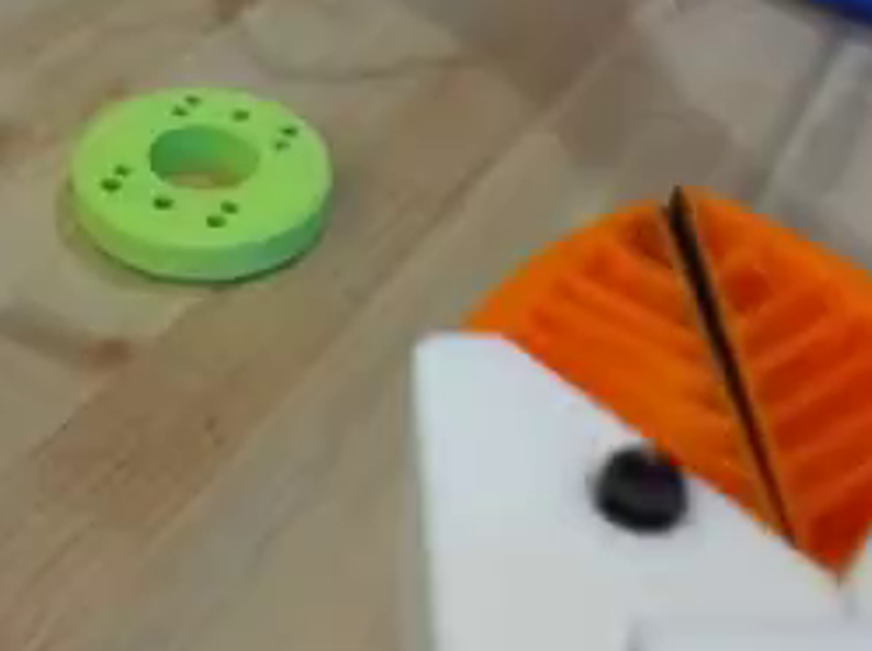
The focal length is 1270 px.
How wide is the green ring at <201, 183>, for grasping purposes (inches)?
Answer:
It's about 3.4 in across.
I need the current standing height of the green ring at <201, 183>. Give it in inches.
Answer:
Its top is 0.8 in up.
